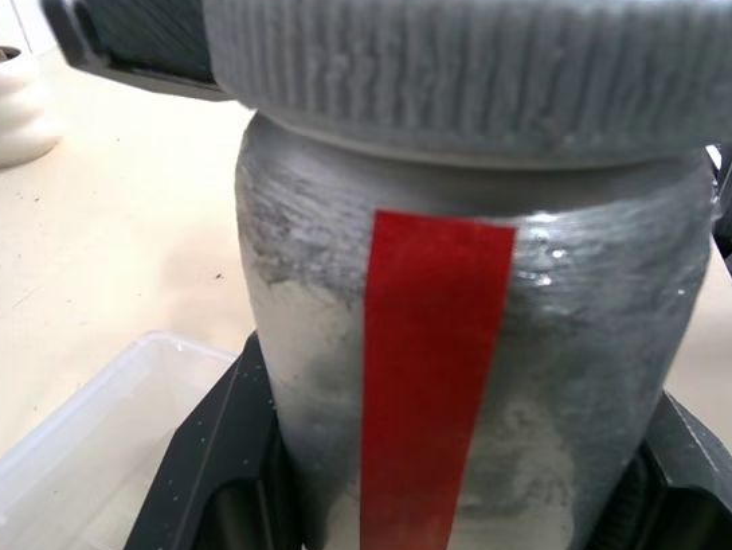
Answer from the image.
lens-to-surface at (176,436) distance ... 6.6 cm
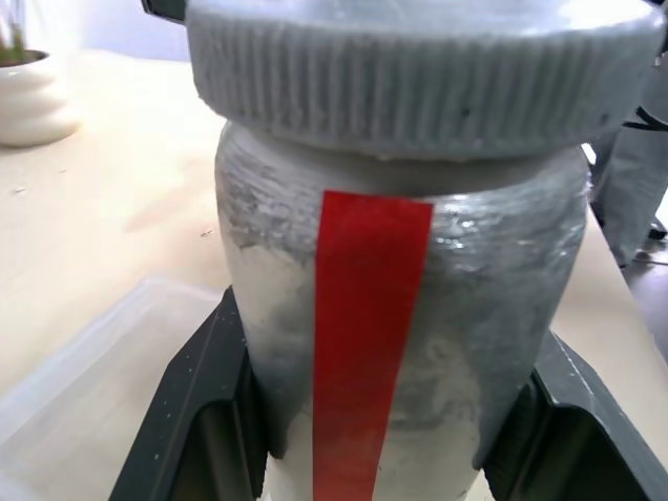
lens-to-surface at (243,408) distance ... 6.0 cm
